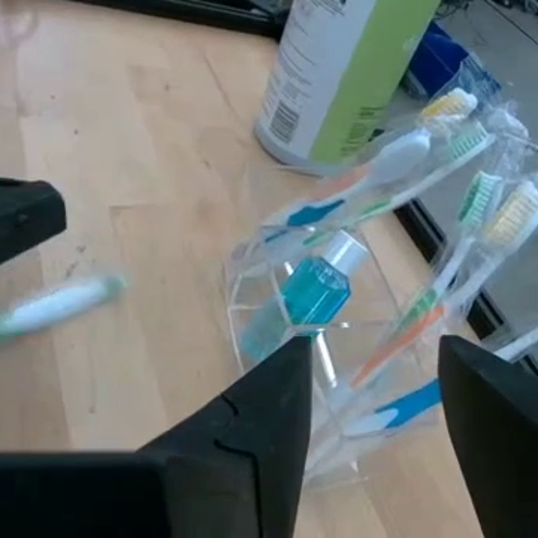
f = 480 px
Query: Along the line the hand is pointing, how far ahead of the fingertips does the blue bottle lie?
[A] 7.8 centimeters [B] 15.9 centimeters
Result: [B] 15.9 centimeters
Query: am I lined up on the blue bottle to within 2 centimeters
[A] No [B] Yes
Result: [A] No
